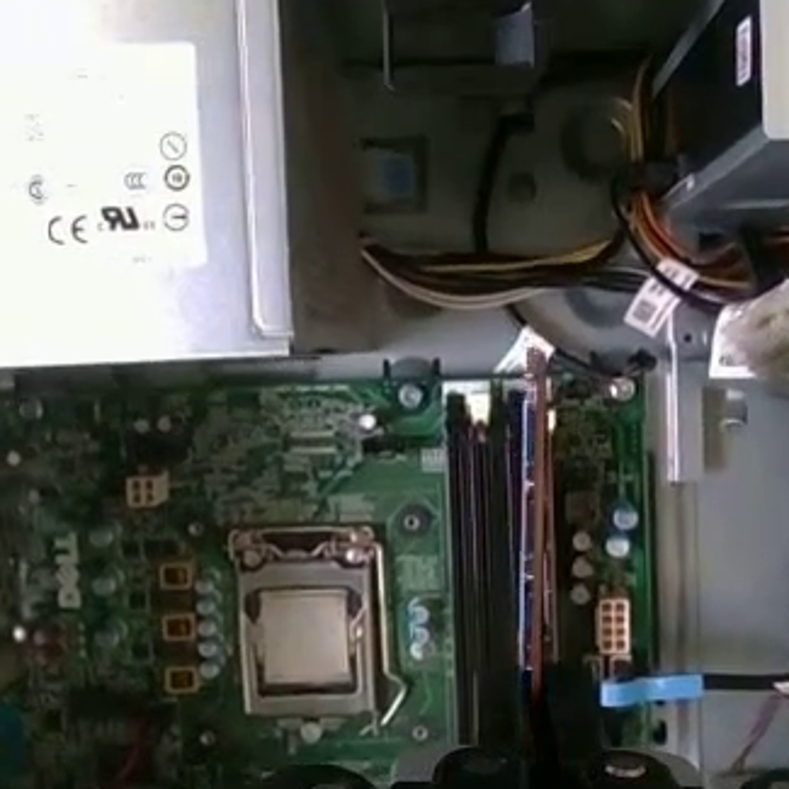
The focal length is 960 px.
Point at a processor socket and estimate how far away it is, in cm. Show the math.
Position in the image: (307, 579)
Edges: (308, 528), (325, 714)
Apparent span = sqrt((325 - 308)^2 + (714 - 528)^2) = 187 px
True span: about 6.5 cm
Depth = focal length * true span / apparent span = 960 * 6.5 / 187 = 33.4 cm
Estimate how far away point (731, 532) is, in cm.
34.8
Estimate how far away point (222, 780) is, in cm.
33.9
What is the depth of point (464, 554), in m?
0.33
